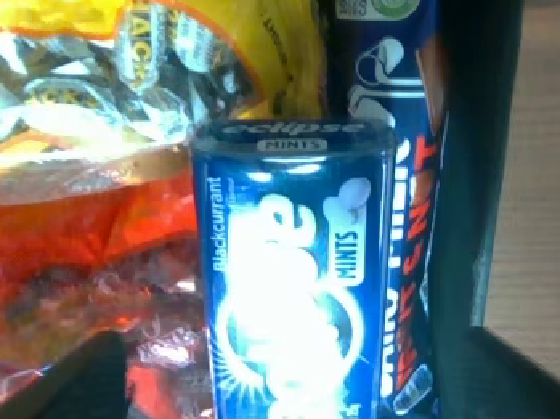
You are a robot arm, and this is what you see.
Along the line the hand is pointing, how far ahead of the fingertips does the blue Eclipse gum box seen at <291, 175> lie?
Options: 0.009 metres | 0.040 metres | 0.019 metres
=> 0.019 metres
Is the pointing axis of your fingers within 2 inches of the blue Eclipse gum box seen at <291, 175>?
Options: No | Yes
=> Yes
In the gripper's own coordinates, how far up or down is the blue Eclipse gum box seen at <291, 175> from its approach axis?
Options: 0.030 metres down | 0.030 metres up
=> 0.030 metres up
